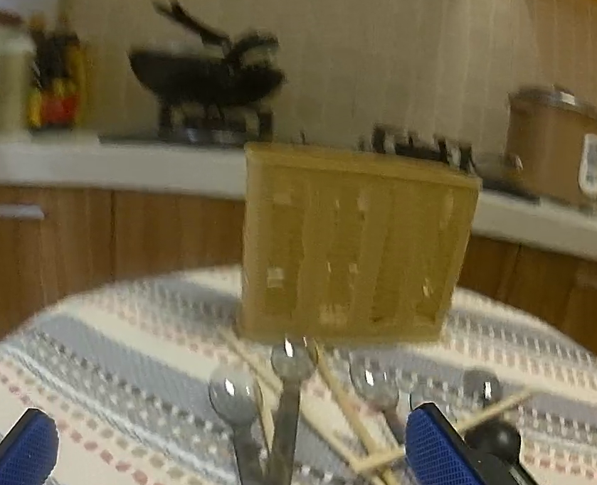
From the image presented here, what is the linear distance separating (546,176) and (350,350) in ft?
2.522

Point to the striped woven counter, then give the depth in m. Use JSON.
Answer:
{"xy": [119, 390], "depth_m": 0.271}

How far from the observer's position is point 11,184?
21.40 inches

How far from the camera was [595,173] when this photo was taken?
2.700ft

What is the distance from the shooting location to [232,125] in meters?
0.837

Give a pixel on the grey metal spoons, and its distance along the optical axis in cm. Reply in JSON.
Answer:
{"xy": [258, 482], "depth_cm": 21.4}

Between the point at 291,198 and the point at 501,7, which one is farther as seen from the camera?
the point at 501,7

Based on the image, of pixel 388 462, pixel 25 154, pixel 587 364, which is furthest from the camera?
pixel 25 154

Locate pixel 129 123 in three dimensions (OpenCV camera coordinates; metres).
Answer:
(-0.441, -0.329, 1.085)

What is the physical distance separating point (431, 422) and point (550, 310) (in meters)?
0.711

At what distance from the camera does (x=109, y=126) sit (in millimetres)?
1078

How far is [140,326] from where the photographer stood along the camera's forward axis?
35.3 cm

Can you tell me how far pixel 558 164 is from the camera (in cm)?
84.9

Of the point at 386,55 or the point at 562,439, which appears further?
the point at 386,55

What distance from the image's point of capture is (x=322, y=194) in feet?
1.048

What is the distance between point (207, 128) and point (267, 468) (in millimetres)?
706

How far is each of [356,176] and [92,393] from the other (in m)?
0.243

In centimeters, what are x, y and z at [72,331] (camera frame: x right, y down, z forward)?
(-18.7, 7.2, 32.6)

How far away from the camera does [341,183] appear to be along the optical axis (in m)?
0.319
